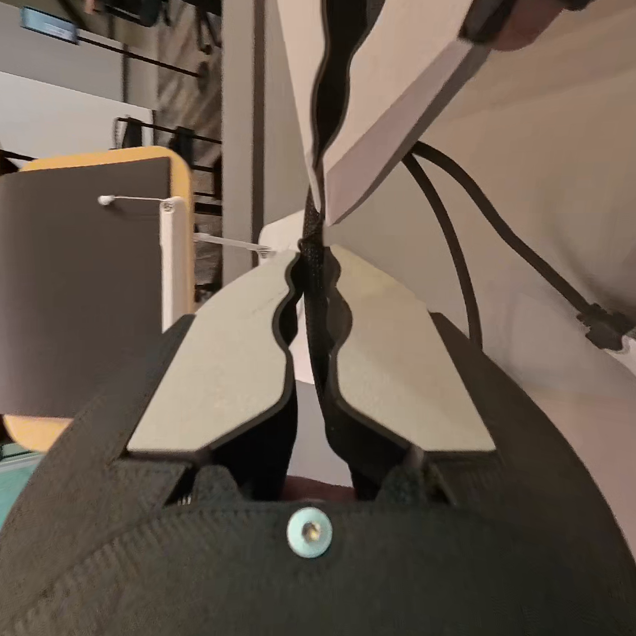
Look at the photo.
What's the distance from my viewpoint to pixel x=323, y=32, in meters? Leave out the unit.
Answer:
0.082
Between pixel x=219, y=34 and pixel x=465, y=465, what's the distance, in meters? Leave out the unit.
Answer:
3.370
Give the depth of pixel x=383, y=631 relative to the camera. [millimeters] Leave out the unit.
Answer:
45
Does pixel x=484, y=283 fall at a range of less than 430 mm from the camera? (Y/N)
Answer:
Y
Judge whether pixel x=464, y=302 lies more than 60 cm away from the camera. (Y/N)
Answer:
N
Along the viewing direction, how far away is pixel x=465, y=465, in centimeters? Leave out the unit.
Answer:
6.4
